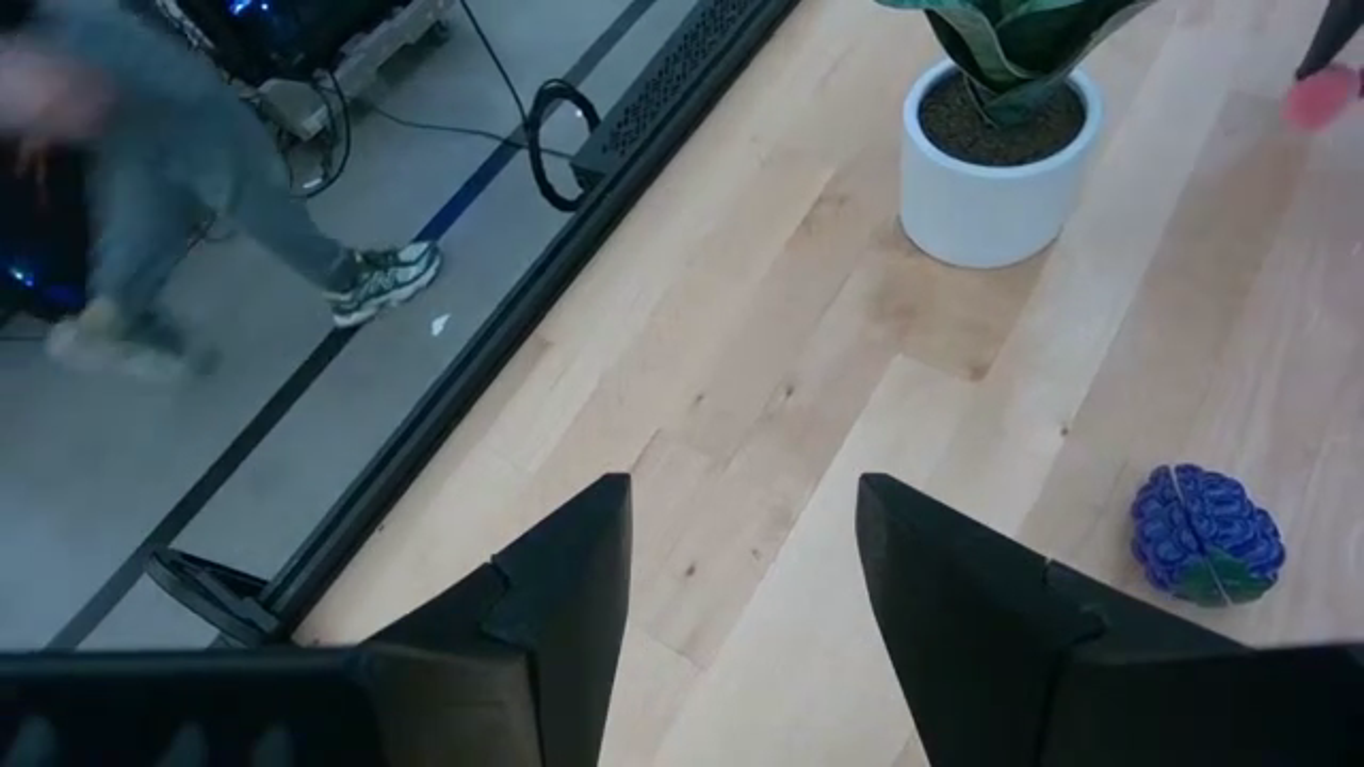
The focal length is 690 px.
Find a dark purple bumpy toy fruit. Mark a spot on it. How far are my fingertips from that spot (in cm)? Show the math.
Where the fingertips would meet: pixel (751, 511), depth ≈ 11.0 cm
Dark purple bumpy toy fruit: pixel (1205, 535), depth ≈ 26.4 cm
Forward = object depth - fingertip depth = 26.4 - 11.0 = 15.4 cm
Right of the fingertips ≈ 19.0 cm
Down from the fingertips ≈ 3.7 cm
Total distance = √(forward² + right² + down²) = √(15.4² + 19.0² + 3.7²) = 24.7 cm
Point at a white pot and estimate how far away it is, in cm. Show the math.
Position in the image: (983, 214)
Edges: (902, 161), (1081, 173)
Apparent size = √((1081 - 902)² + (173 - 161)²) = 179 px
Physical size ≈ 8.7 cm
Distance = focal length · physical size / apparent size = 690 · 8.7 / 179 = 33.5 cm
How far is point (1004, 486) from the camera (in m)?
0.33
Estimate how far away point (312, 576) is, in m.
0.39
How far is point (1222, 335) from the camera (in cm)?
34.3
